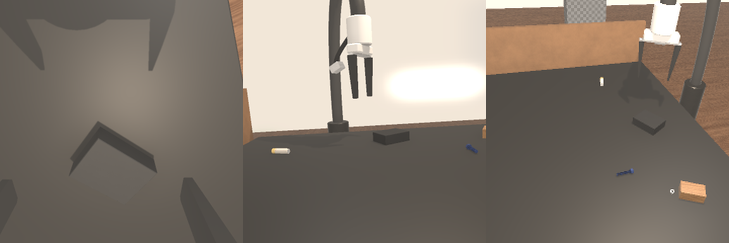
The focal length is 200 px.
How far is the surface at (23, 105) from where the picture was taken?
About 234 millimetres

What's the camera depth reading for the surface at (184, 97)?
About 232 millimetres

How far from the camera would you say the surface at (36, 150) is?
About 263 millimetres

